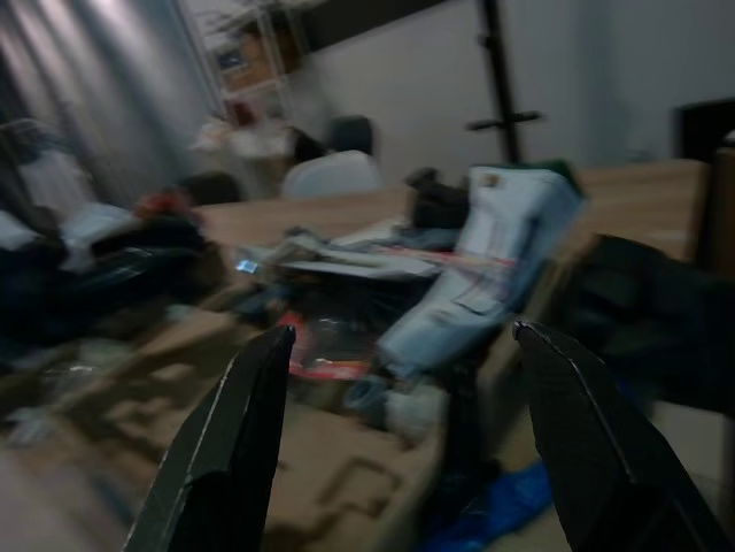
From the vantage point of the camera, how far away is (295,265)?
387 mm

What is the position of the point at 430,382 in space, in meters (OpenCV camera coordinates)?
(0.034, 0.063, 0.259)

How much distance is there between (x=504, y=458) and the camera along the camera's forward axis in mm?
243

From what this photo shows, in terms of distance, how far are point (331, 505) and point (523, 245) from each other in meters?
0.198

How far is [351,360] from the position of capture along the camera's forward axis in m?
0.317

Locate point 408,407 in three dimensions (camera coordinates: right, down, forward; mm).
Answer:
(21, 73, 245)

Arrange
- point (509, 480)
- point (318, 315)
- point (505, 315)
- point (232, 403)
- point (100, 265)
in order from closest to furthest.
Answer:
1. point (232, 403)
2. point (509, 480)
3. point (505, 315)
4. point (318, 315)
5. point (100, 265)

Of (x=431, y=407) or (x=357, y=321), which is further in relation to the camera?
(x=357, y=321)

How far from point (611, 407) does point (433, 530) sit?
15.4 centimetres

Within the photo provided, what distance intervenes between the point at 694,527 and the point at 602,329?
0.219m

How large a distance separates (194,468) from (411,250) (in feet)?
1.145

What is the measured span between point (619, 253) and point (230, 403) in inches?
10.33

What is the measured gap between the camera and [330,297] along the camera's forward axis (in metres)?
0.392

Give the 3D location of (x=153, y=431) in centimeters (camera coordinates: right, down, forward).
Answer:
(-16.5, 12.4, 35.4)

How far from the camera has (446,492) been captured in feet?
0.659

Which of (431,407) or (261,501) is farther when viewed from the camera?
(431,407)

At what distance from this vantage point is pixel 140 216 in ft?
1.984

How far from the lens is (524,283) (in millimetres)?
301

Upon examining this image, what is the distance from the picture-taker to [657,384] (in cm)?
24.0

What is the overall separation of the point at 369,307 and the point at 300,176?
73.8 cm

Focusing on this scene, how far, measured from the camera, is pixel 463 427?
0.216m

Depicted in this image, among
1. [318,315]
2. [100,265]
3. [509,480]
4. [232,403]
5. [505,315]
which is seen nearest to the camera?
[232,403]

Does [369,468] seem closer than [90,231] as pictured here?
Yes
